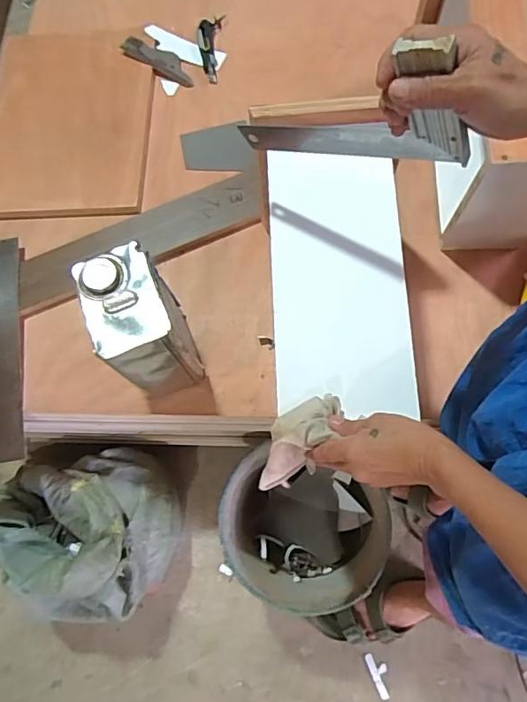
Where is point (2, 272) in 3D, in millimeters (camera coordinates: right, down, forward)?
(-505, -152, 950)

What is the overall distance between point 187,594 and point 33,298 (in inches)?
29.37

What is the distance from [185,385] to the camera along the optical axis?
86.1 cm

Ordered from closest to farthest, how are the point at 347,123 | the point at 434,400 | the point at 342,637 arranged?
the point at 347,123
the point at 434,400
the point at 342,637

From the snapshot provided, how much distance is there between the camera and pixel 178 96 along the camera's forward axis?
107.0 cm

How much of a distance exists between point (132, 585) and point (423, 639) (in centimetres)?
63.6

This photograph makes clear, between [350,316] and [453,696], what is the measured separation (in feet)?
3.06

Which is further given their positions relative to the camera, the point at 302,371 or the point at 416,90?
the point at 302,371

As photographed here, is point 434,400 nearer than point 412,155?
No

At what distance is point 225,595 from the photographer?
1.15 meters

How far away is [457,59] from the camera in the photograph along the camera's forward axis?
1.188ft

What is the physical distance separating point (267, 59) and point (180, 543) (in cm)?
109.3

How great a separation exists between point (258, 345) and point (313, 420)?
0.34 metres

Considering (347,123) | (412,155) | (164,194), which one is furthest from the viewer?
(164,194)

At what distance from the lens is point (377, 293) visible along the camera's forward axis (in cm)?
60.3

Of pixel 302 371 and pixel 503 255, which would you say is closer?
pixel 302 371

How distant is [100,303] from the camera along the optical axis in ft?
2.20

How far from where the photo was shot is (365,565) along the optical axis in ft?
3.55

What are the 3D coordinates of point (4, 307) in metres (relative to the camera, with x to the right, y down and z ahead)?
(-0.496, -0.085, 0.946)

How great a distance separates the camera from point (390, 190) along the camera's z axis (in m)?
0.63

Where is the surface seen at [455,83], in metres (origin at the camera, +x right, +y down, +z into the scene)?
(0.139, -0.194, 0.359)

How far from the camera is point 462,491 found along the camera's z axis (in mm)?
421

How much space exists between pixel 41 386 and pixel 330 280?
0.54 metres
